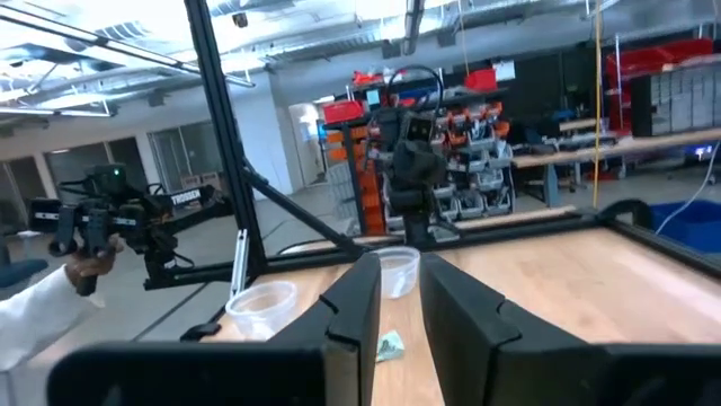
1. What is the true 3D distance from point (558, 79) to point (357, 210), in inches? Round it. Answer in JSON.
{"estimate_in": 107}
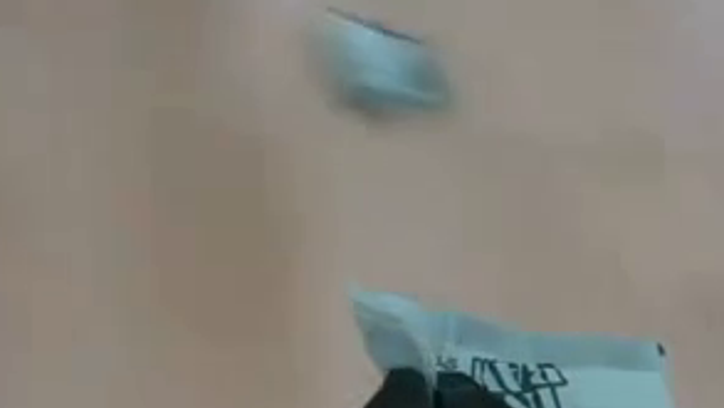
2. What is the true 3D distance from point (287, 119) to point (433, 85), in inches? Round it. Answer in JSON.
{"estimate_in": 2}
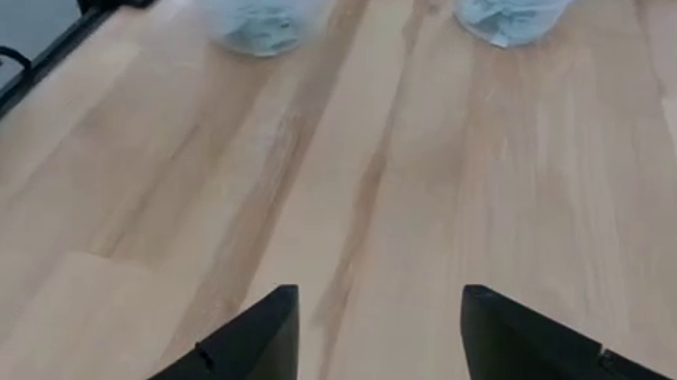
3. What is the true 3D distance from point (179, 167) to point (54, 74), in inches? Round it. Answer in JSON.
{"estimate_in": 5}
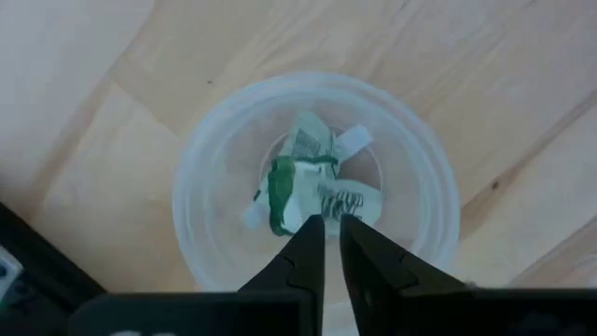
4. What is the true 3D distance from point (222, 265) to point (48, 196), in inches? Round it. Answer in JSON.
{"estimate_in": 5}
